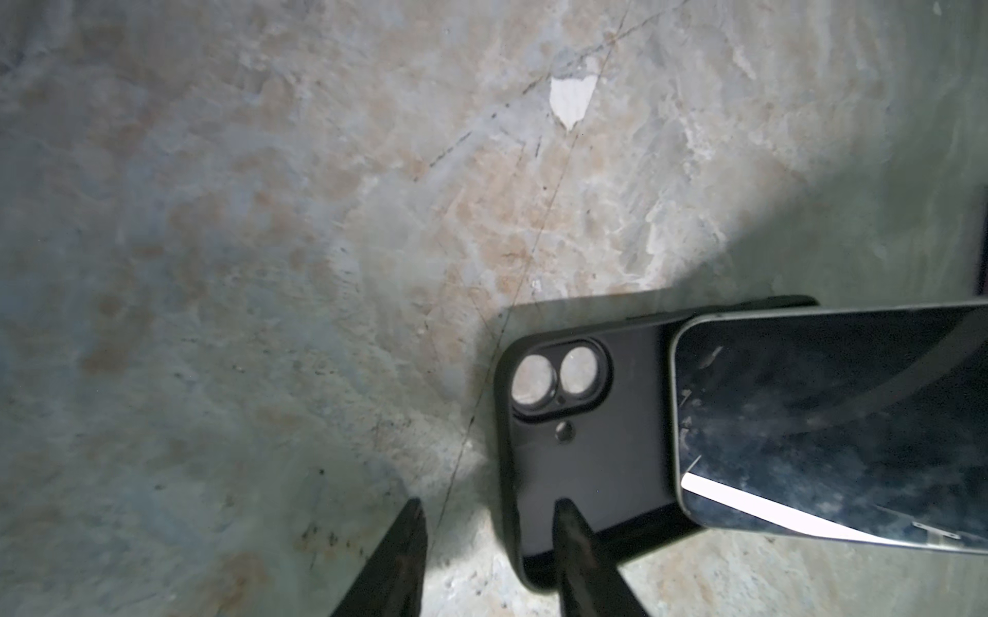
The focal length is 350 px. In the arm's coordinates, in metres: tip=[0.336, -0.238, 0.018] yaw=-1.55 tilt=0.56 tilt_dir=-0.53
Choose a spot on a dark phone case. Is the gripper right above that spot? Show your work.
Dark phone case: pixel (609, 470)
Going straight down, the gripper lands at: (470, 497)
Error right in the image ≈ 0.050 m
Error up in the image ≈ 0.001 m
Image right, in the arm's axes = (cos(yaw), sin(yaw)) = (cos(-1.55), sin(-1.55)) = (0.021, -1.000)
Image up, in the arm's axes = (-sin(yaw), cos(yaw)) = (1.000, 0.021)
Move = error right × image right + error up × image up = 0.050 × (0.021, -1.000) + 0.001 × (1.000, 0.021) = (0.002, -0.050) m
Target = tip + move = (0.336, -0.238) + (0.002, -0.050) = (0.338, -0.288) m
Distance to move = √(0.002² + (-0.050)²) = 0.050 m
Lined up (within 0.02 m)? 0.050 ≥ 0.02, so no
